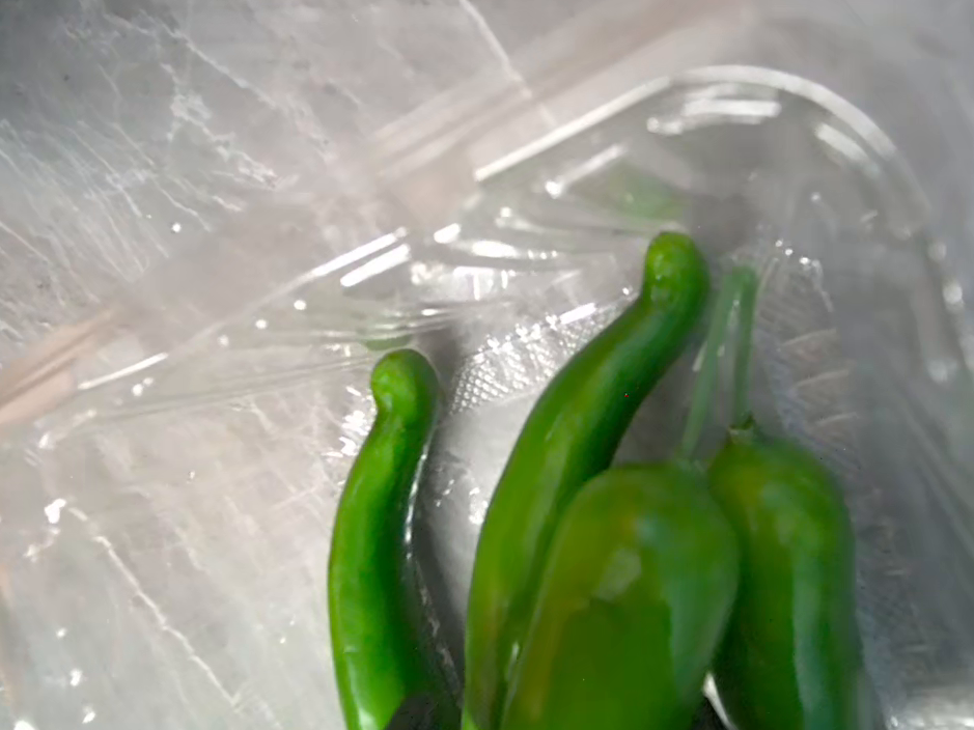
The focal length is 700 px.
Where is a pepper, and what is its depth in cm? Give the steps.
Location: (640, 576)
Opposite edges: (530, 623), (706, 672)
Size in the image = sqrt((706 - 530)^2 + (672 - 623)^2) = 183 px
Actual size ≈ 2.2 cm
Depth = focal length * actual size / size in the image = 700 * 2.2 / 183 = 8.4 cm
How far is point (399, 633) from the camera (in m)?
0.130
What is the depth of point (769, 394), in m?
0.109
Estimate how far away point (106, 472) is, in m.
0.174
